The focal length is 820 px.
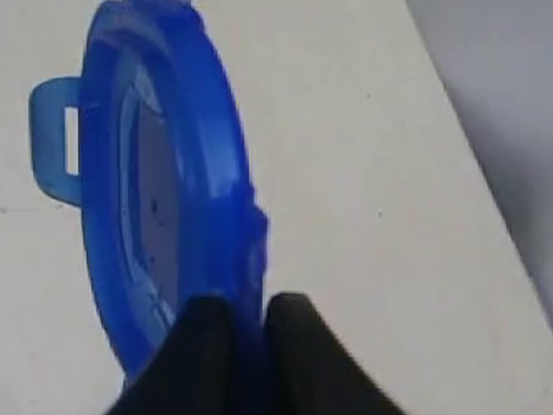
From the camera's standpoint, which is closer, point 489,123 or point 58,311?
point 58,311

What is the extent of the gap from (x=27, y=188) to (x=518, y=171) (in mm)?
324

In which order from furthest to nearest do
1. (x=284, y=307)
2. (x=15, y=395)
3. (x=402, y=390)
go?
(x=402, y=390), (x=15, y=395), (x=284, y=307)

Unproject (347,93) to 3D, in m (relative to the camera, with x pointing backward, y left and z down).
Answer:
(-0.503, -0.044, -0.070)

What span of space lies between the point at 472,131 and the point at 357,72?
0.10 meters

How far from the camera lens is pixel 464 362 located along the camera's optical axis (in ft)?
1.71

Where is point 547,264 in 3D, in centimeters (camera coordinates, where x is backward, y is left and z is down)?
(-56.6, -18.0, 3.8)

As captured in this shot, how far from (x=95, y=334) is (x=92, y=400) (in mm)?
30

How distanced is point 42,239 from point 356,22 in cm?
25.0

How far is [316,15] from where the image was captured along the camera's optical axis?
0.50 metres

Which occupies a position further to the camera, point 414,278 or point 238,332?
point 414,278

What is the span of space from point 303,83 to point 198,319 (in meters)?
0.39

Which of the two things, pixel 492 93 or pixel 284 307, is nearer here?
pixel 284 307

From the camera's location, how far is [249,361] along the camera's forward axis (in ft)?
0.38

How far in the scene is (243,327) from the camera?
0.388ft

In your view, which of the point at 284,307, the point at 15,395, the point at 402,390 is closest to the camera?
the point at 284,307

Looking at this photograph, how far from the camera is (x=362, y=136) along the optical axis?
0.50 meters

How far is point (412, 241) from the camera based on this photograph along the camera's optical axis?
1.686ft

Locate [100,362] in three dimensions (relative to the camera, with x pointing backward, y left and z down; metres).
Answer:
(-0.384, 0.083, 0.073)

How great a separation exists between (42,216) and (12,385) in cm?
7.7

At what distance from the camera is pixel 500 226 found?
22.18 inches

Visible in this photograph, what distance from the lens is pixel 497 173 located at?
0.56 meters

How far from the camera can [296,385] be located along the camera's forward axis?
9.0cm
